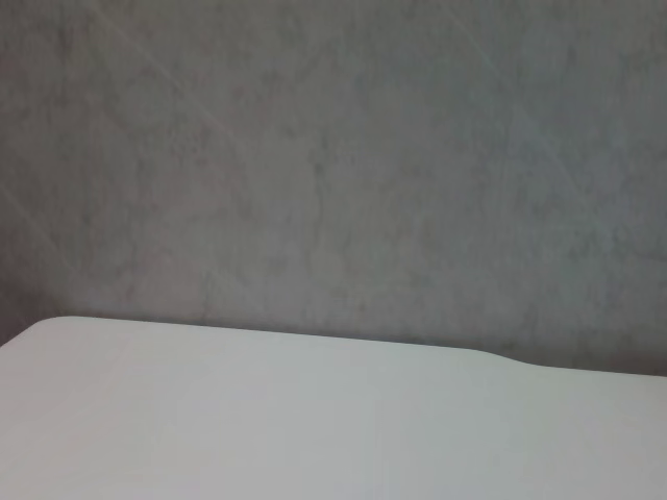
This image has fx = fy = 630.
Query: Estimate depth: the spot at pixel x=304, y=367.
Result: 48.8 cm
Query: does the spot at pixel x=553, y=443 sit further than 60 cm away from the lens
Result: No
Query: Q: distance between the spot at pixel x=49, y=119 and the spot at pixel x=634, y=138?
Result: 45.9 cm
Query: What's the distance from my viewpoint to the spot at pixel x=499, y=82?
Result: 48.9 cm
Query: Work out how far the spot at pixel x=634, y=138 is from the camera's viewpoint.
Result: 49.8 cm
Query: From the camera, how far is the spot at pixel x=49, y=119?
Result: 50.9 cm
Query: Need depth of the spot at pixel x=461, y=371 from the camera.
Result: 50.3 cm
